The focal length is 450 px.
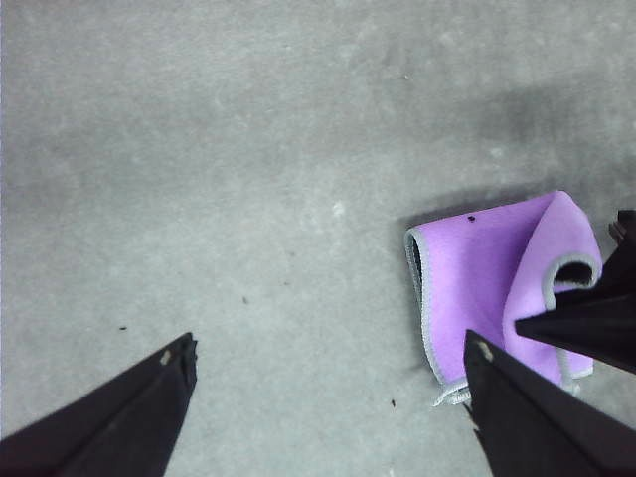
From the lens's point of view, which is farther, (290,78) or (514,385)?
(290,78)

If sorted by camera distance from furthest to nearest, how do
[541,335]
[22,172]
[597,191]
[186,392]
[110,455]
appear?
[597,191] → [22,172] → [541,335] → [186,392] → [110,455]

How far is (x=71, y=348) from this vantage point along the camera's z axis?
10.68 inches

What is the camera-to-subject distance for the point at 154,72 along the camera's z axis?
0.28 m

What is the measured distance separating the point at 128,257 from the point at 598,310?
0.26 metres

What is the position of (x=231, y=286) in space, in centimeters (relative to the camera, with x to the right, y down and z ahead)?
(-6.5, 3.2, 29.2)

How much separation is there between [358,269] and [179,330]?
0.403 ft

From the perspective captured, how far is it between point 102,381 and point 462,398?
9.23 inches

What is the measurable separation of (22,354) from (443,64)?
0.33 m

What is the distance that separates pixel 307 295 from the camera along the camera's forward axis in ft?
1.00

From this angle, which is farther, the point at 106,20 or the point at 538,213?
the point at 538,213

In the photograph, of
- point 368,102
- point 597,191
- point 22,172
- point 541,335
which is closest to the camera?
point 541,335

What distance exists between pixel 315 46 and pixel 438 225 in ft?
0.48

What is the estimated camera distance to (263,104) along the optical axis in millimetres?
298

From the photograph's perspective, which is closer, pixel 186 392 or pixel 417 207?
pixel 186 392

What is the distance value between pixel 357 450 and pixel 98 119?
0.891 ft

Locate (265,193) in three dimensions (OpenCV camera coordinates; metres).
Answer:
(-0.043, -0.029, 0.298)

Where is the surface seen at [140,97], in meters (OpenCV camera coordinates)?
(-0.118, -0.087, 0.281)

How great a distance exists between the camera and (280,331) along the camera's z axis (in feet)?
0.98

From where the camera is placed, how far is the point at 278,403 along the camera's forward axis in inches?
11.75

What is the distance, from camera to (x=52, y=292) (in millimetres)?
269

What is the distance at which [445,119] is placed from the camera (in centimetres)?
32.6

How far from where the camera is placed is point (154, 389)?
96 millimetres
